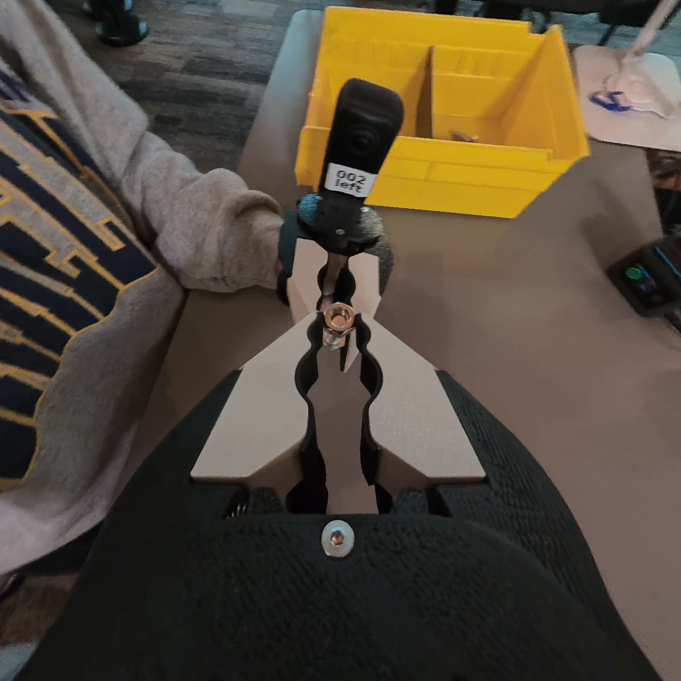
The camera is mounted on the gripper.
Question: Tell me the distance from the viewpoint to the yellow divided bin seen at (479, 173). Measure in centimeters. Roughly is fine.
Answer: 31 centimeters

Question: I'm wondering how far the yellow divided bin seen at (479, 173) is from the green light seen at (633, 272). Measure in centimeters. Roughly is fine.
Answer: 21 centimeters

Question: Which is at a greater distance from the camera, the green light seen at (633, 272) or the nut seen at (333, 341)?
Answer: the green light

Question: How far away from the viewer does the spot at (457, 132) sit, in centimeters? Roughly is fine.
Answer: 42 centimeters

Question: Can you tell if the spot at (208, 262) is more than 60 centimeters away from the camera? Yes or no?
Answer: no

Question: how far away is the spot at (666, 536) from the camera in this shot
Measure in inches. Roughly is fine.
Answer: 11 inches

